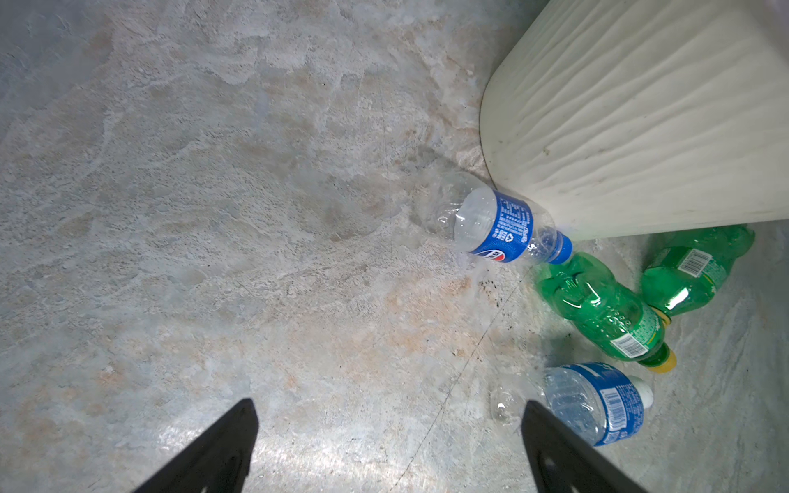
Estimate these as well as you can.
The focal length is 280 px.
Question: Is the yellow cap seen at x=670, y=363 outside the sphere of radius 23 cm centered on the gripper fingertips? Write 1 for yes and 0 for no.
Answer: 1

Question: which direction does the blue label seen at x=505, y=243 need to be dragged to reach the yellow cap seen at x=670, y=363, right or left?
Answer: Right

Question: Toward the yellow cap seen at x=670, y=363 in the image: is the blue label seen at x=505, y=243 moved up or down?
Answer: Down

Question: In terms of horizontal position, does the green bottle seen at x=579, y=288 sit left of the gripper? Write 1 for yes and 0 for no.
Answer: 0

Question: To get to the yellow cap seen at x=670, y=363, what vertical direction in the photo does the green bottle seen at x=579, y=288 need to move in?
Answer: Down

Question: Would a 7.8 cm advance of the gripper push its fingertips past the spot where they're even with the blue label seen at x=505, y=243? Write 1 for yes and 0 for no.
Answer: 0

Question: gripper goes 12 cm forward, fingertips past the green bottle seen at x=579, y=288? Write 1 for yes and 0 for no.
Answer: 0

